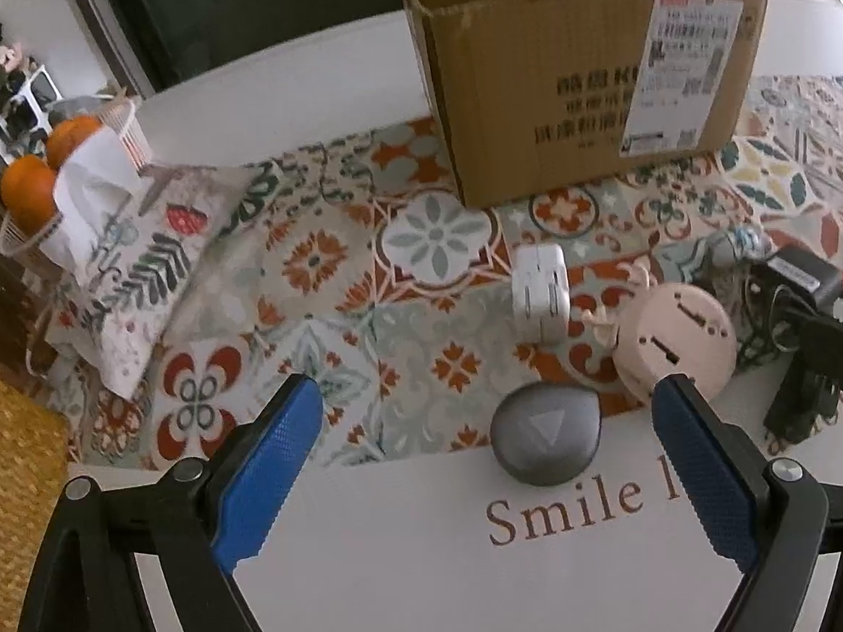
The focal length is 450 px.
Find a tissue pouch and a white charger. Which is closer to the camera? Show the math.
Tissue pouch: at (130, 264), depth ≈ 25.7 cm
White charger: at (539, 290), depth ≈ 22.8 cm
Depths: 22.8 < 25.7
Closer: white charger
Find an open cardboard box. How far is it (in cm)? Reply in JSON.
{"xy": [586, 69], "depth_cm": 24.4}
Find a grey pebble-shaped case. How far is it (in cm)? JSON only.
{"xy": [545, 435], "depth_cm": 20.0}
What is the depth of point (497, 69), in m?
0.232
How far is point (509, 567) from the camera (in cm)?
18.6
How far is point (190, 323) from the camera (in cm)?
29.1
